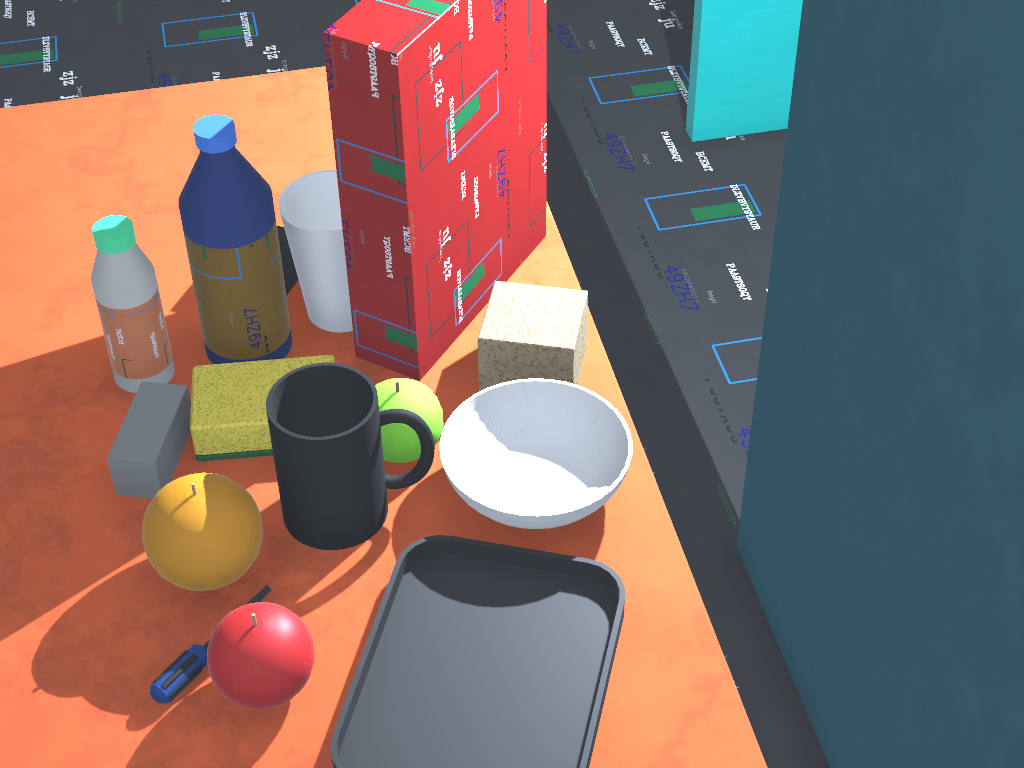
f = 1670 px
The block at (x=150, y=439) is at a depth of 4.0 feet.
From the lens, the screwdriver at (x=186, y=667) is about 3.6 feet away.
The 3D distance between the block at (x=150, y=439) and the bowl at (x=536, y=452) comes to 0.9 feet.
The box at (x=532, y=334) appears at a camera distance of 4.2 feet.
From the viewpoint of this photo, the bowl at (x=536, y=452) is 4.1 feet away.
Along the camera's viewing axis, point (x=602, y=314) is 8.8 feet out.
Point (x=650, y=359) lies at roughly 8.5 feet from the camera.
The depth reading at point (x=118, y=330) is 4.2 feet.
